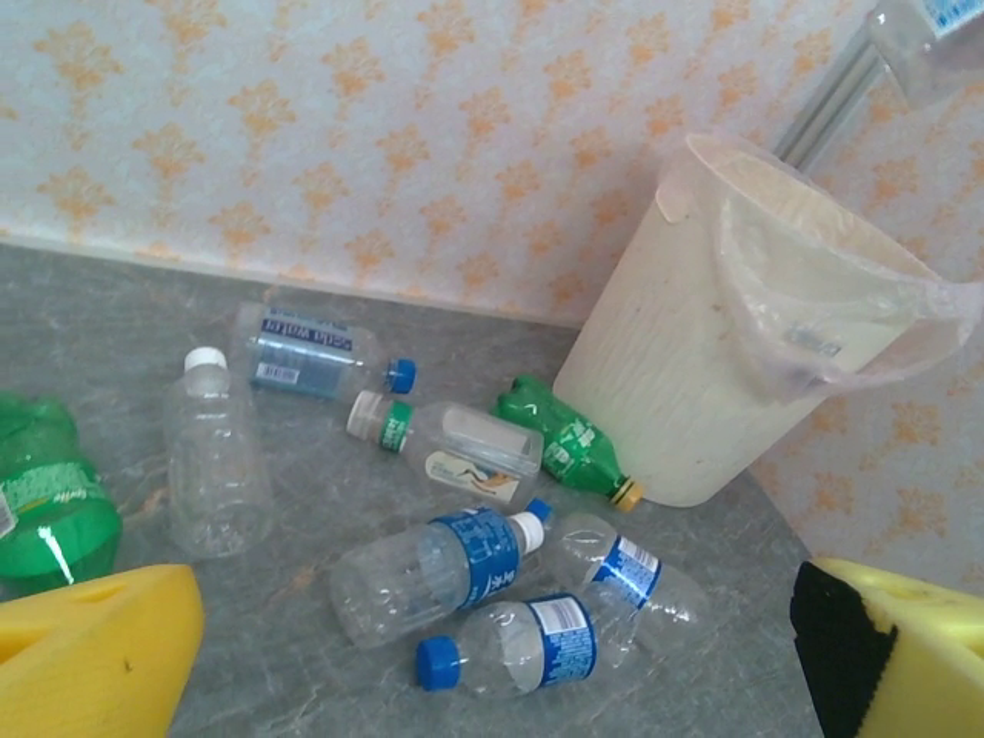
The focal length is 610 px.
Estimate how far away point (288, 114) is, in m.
0.571
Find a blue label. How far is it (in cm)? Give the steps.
Location: (489, 545)
Edges: (469, 511), (493, 592)
Apparent size = √((493 - 469)² + (592 - 511)²) = 84 px
Real size ≈ 5.7 cm
Distance from the camera = focal length · real size / apparent size = 610 · 5.7 / 84 = 41.4 cm
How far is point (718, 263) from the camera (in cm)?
47.5
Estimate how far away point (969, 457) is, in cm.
60.7
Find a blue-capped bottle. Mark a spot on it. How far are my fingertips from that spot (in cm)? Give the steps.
Where the fingertips would meet: at (492, 594), depth ≈ 9.4 cm
Blue-capped bottle: at (292, 352), depth ≈ 49.7 cm
Forward = object depth - fingertip depth = 49.7 - 9.4 = 40.3 cm
Right of the fingertips ≈ -15.9 cm
Down from the fingertips ≈ -4.9 cm
Total distance = √(forward² + right² + down²) = √(40.3² + (-15.9)² + (-4.9)²) = 43.6 cm
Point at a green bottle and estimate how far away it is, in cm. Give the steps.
Location: (578, 454)
Edges: (509, 392), (634, 504)
Apparent size = √((634 - 509)² + (504 - 392)²) = 168 px
Real size ≈ 15.4 cm
Distance from the camera = focal length · real size / apparent size = 610 · 15.4 / 168 = 55.9 cm
